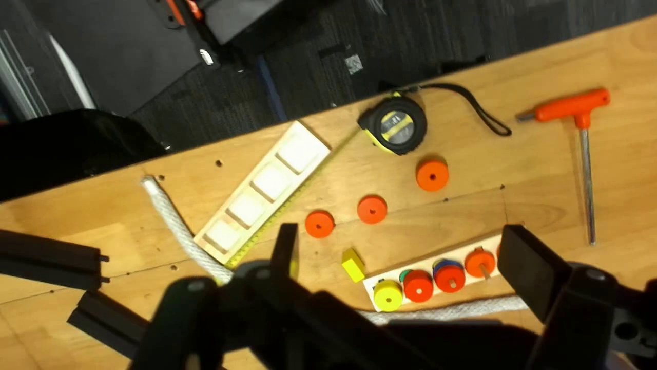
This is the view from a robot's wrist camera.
If I'm looking through this camera, how far away is the spot at (49, 309)?
As far as I can tell, the spot at (49, 309) is 57.3 cm from the camera.

Based on this photo, what's the distance between the spot at (353, 20) and the spot at (530, 275)?
The actual distance between the spot at (353, 20) and the spot at (530, 275) is close to 124.6 cm.

Camera-to-spot at (252, 236) range?
The estimated depth of the spot at (252, 236) from the camera is 50.7 cm.

Let me know the depth of the spot at (28, 262).
The spot at (28, 262) lies at roughly 53.0 cm from the camera.

Can you measure the spot at (252, 236) to the spot at (153, 203)?
The Euclidean distance from the spot at (252, 236) to the spot at (153, 203) measures 13.9 cm.

